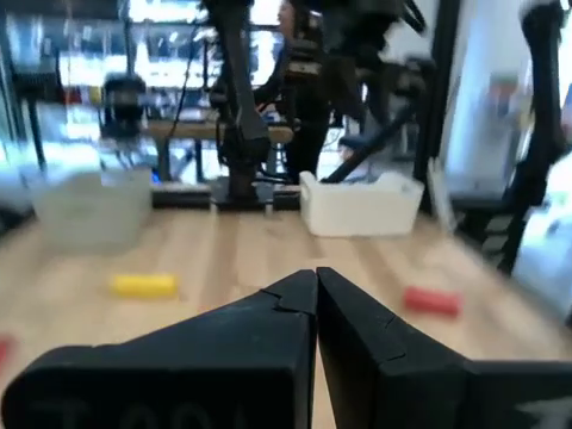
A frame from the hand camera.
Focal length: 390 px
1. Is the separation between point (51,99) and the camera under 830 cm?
yes
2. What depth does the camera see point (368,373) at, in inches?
Roughly 2.4 in.
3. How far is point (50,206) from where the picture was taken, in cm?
The camera is 52.7 cm from point (50,206).
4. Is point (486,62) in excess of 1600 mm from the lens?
yes
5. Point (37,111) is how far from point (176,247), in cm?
approx 404.1 cm
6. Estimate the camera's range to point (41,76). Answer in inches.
143.2 in, roughly.
